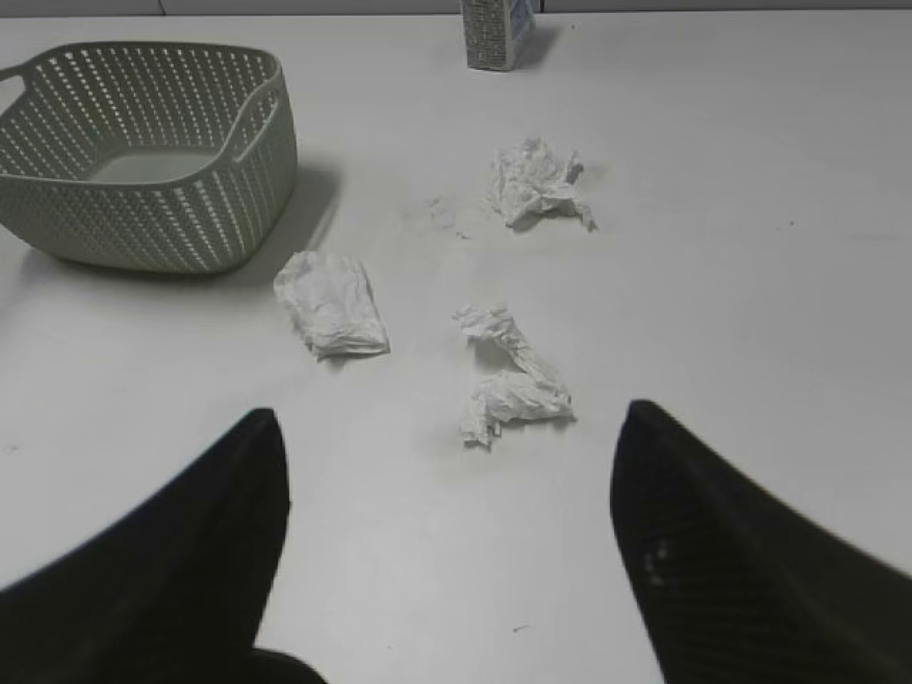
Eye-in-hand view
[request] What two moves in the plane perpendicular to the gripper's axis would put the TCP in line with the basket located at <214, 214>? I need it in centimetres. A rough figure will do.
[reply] 14 centimetres left, 4 centimetres down.
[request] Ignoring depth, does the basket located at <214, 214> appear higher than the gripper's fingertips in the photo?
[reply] Yes.
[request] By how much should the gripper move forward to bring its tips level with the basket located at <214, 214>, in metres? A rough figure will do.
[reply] 0.31 metres.
